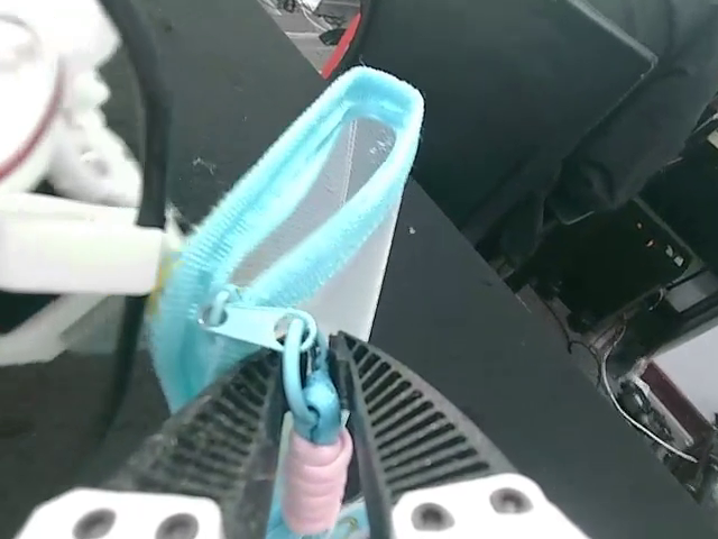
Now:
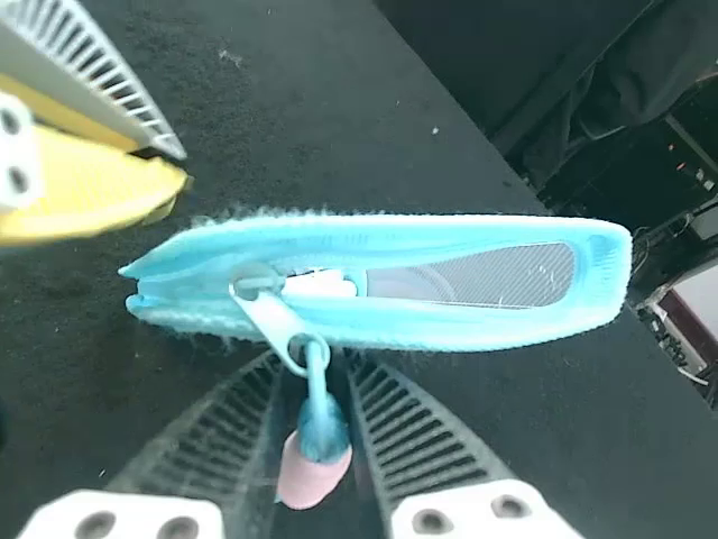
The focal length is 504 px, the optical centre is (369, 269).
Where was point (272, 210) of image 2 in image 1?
hidden
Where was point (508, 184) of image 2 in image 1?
[489, 284]
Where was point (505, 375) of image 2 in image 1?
hidden
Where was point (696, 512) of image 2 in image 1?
out of view
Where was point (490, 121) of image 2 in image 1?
[466, 208]
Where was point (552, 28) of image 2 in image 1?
[522, 124]
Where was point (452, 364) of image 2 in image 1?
hidden
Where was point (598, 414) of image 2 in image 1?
out of view
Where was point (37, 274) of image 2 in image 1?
out of view
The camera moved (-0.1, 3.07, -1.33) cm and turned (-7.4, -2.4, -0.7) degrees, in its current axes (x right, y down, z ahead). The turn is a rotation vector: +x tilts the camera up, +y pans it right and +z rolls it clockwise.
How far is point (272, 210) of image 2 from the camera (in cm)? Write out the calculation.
In image 1: hidden, so can't triangulate
Estimated depth ≈ 32.3 cm
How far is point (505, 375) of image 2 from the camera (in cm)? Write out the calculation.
In image 1: hidden, so can't triangulate
Estimated depth ≈ 34.2 cm
